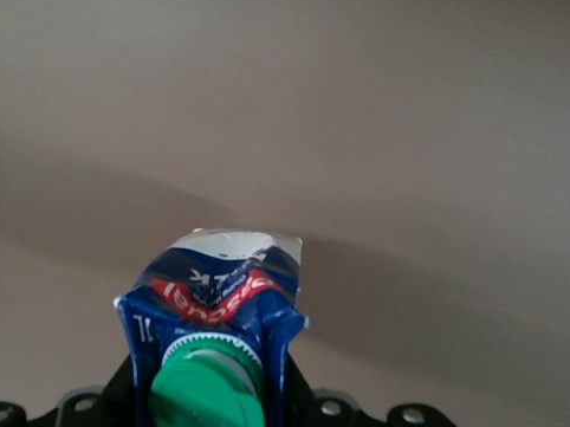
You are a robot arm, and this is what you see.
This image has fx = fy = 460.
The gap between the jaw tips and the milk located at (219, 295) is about 3.7 cm.
